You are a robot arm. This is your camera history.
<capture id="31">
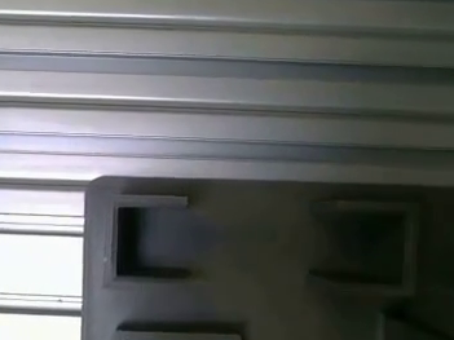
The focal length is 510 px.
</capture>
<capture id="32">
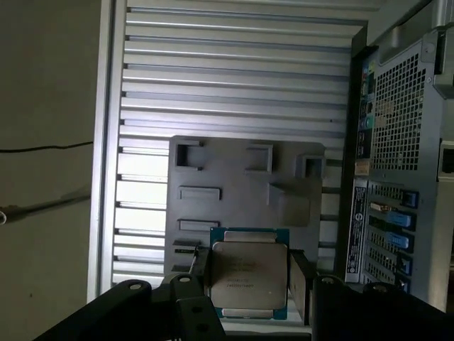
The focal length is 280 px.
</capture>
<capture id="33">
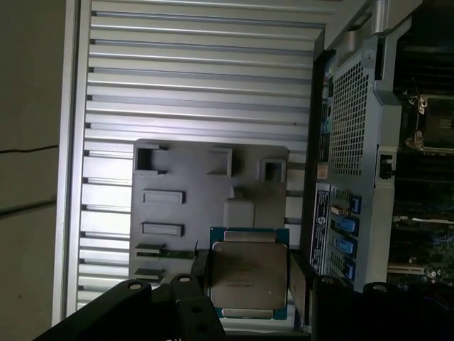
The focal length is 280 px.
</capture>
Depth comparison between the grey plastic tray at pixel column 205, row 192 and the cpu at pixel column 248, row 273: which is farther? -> grey plastic tray
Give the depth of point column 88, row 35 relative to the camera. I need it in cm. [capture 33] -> 39.9
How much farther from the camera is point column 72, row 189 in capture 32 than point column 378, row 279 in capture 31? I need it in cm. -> 100.3
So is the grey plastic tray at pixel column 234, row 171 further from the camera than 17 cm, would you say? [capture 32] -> Yes.
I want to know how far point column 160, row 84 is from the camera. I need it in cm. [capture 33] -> 40.0
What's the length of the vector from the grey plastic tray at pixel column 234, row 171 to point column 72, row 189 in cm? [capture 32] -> 110.1
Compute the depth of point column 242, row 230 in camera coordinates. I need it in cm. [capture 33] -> 16.2
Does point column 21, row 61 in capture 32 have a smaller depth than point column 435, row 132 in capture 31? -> No.
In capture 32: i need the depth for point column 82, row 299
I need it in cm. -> 125.5
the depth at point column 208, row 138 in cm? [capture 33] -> 40.0
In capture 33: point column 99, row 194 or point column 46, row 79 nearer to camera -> point column 99, row 194
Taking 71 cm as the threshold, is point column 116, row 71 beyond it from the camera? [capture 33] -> No.
